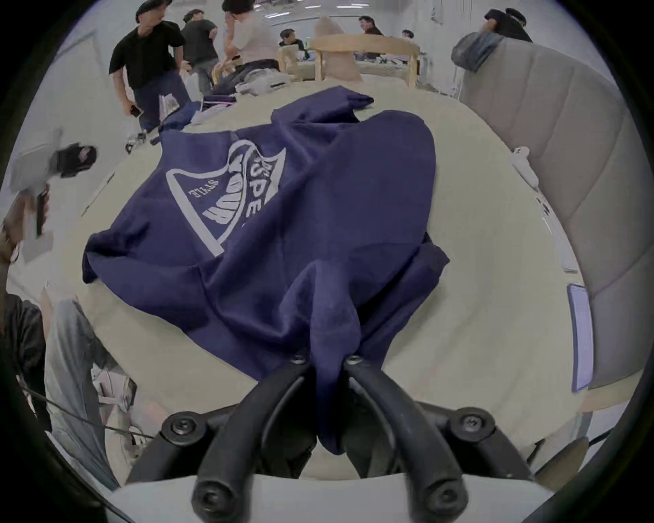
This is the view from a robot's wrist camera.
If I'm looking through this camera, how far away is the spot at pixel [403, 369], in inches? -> 5.1 inches
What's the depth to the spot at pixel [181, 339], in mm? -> 149 millimetres
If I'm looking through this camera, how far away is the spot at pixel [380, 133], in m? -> 0.237 metres
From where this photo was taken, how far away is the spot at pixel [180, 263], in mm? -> 175 millimetres
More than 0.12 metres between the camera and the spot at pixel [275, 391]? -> no
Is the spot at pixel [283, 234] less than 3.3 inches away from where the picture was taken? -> no
